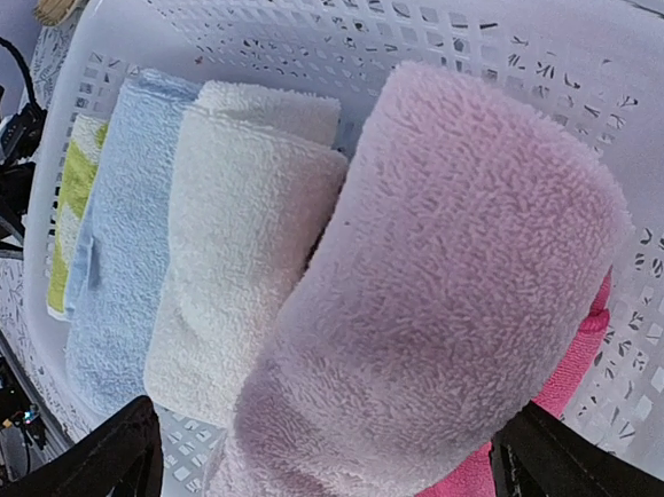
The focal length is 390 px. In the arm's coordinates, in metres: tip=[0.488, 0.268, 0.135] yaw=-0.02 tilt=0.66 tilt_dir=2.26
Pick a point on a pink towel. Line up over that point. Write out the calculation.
Pink towel: at (562, 385)
Where the gripper would land: (325, 419)
Offset right in the picture ~ 0.068 m
Offset up in the picture ~ -0.012 m, ignoring height (the point only appears above the landing spot because of the viewpoint)
Picture right, in the arm's axes = (cos(yaw), sin(yaw)) = (cos(-0.02), sin(-0.02)) = (1.000, -0.020)
Picture up, in the arm's axes = (-sin(yaw), cos(yaw)) = (0.020, 1.000)
Move = offset right * picture right + offset up * picture up = 0.068 * (1.000, -0.020) + (-0.012) * (0.020, 1.000) = (0.068, -0.013) m
Target = tip + move = (0.488, 0.268) + (0.068, -0.013) = (0.556, 0.255) m
Distance to move = sqrt(0.068**2 + (-0.013)**2) = 0.069 m
Lined up before the move (within 0.02 m)? 0.069 >= 0.02, so no
